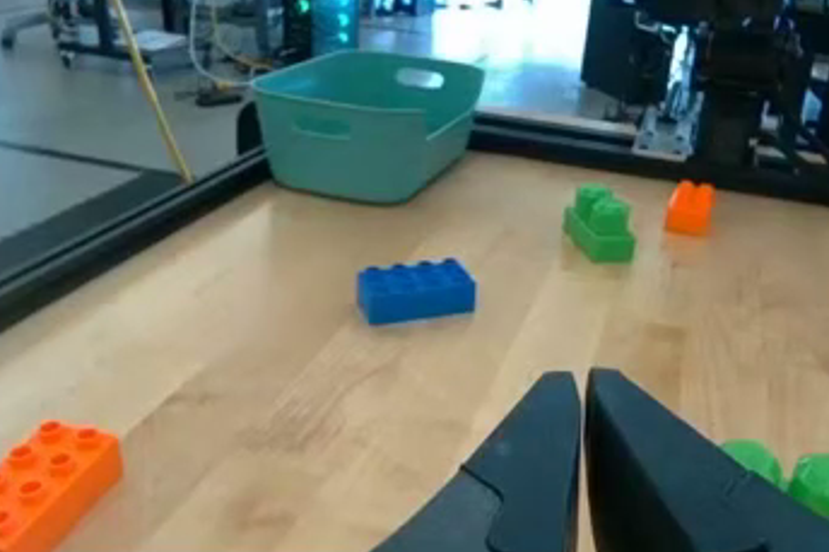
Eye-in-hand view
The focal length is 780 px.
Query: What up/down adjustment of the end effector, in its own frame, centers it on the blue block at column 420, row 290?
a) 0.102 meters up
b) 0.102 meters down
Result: b) 0.102 meters down
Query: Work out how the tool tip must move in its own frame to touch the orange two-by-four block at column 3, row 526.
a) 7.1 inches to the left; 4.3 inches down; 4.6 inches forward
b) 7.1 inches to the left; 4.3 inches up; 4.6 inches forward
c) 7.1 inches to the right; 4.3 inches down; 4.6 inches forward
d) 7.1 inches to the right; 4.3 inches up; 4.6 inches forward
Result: a) 7.1 inches to the left; 4.3 inches down; 4.6 inches forward
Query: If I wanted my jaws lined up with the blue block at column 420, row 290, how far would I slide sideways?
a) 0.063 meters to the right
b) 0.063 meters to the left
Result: b) 0.063 meters to the left
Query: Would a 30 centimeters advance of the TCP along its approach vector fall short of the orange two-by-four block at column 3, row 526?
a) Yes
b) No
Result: b) No
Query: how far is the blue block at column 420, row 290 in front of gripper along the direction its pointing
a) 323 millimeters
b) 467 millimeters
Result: a) 323 millimeters
